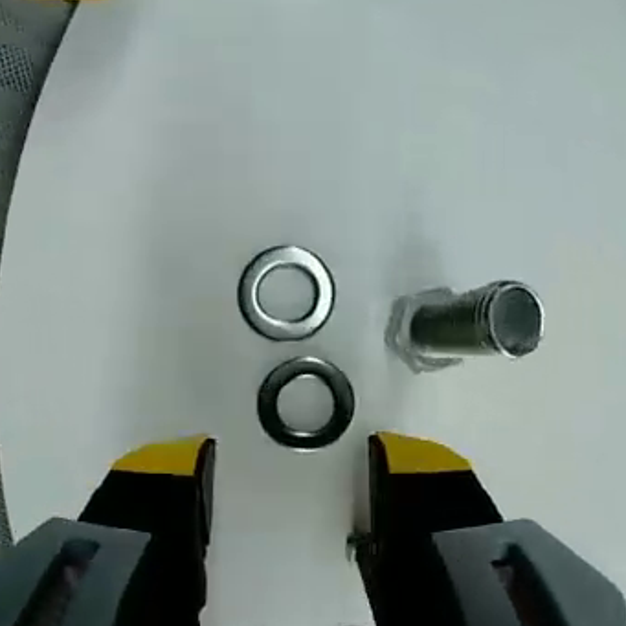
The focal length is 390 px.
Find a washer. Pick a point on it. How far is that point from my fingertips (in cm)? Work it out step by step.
Where the fingertips would meet: pixel (308, 424), depth ≈ 12.8 cm
Washer: pixel (281, 257), depth ≈ 14.9 cm
Forward = object depth − fingertip depth = 14.9 − 12.8 = 2.1 cm
Right of the fingertips ≈ -0.9 cm
Down from the fingertips ≈ -5.9 cm
Distance = √(forward² + right² + down²) = √(2.1² + (-0.9)² + (-5.9)²) = 6.3 cm
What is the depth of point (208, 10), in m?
0.18
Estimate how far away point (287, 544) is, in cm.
12.7
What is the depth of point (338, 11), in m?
0.17
